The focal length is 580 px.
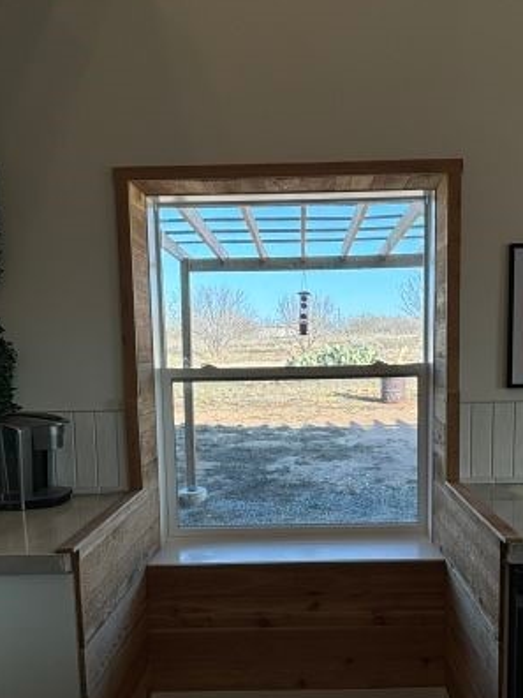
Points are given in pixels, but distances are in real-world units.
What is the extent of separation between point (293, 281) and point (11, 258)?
45.1 inches

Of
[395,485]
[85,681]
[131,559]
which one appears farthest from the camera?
[395,485]

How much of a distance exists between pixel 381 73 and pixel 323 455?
157cm

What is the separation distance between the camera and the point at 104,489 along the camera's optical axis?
7.81 ft

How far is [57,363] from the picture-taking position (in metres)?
2.41

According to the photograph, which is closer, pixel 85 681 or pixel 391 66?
pixel 85 681

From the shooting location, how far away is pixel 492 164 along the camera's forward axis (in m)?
2.28

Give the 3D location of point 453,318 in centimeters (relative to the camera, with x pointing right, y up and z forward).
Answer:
(77, 12, 229)

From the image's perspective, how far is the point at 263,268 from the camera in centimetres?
265

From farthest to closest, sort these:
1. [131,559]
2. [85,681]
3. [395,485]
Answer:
1. [395,485]
2. [131,559]
3. [85,681]

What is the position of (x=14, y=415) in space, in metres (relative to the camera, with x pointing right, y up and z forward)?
(-0.92, -0.26, 2.25)

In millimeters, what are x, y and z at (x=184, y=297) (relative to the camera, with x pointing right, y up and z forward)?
(-336, 221, 2682)

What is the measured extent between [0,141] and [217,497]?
1689 millimetres

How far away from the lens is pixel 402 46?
2304 mm

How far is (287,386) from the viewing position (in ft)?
8.57

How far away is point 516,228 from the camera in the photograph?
2279 millimetres

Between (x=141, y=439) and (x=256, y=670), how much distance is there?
1.04 m

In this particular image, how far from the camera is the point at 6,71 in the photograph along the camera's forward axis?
2404 mm

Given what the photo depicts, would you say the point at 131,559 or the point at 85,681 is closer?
the point at 85,681

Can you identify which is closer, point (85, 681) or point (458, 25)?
point (85, 681)

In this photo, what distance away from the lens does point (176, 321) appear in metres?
2.68

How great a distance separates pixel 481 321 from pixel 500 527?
917mm

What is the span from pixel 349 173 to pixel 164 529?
171cm
